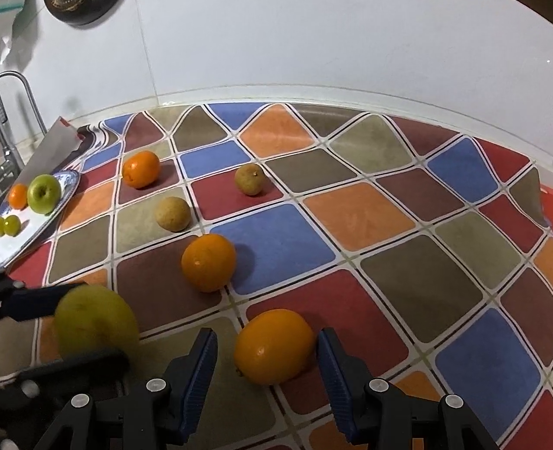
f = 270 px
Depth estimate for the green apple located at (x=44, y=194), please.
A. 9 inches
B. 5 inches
A
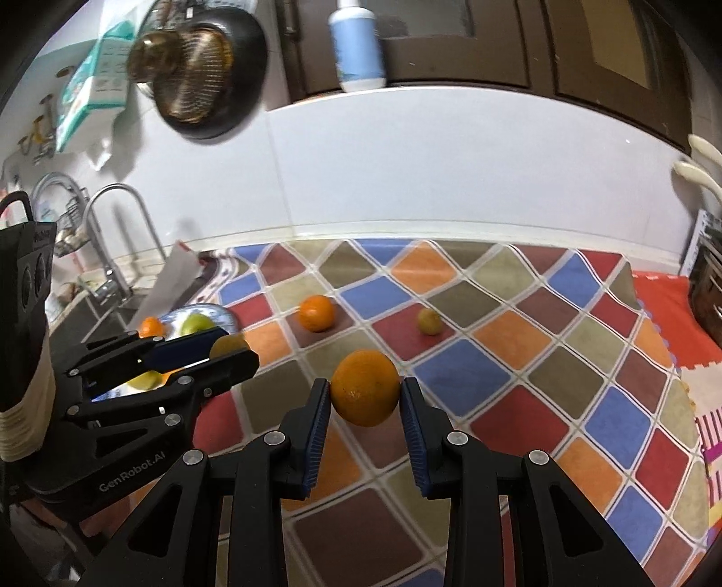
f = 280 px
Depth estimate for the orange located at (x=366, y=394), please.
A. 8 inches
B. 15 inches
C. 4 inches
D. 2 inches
C
